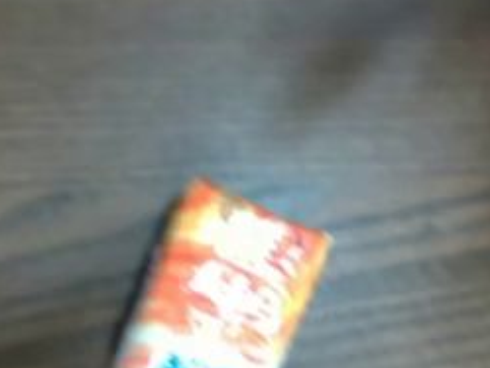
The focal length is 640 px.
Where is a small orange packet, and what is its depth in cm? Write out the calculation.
Pixel: (239, 260)
Edge pixels: (148, 276), (295, 334)
Size in the image = sqrt((295 - 148)^2 + (334 - 276)^2) = 158 px
Actual size: about 5.3 cm
Distance = focal length * actual size / size in the image = 640 * 5.3 / 158 = 21.5 cm
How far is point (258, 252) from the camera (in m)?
0.215
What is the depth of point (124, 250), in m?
0.245
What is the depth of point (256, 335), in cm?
21.4
